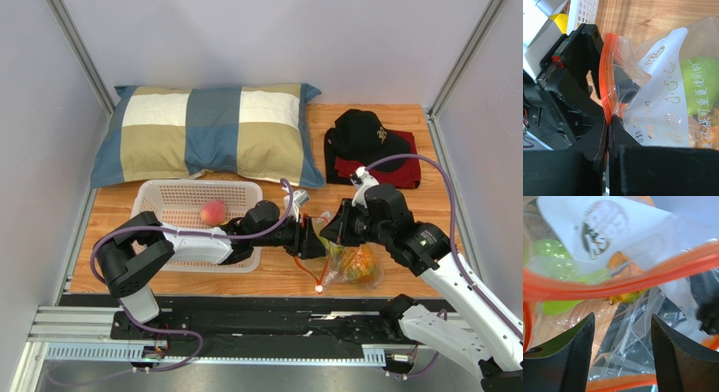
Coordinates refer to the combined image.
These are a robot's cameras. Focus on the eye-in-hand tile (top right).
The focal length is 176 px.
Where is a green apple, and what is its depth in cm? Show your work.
Pixel: (703, 85)
Edge pixels: (701, 56), (709, 110)
Size in the image = sqrt((709 - 701)^2 + (110 - 56)^2) = 55 px
Actual size: about 7.9 cm
Depth = focal length * actual size / size in the image = 176 * 7.9 / 55 = 25.3 cm
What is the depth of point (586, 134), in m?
0.10
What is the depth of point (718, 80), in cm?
24.2
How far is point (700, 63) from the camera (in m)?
0.25
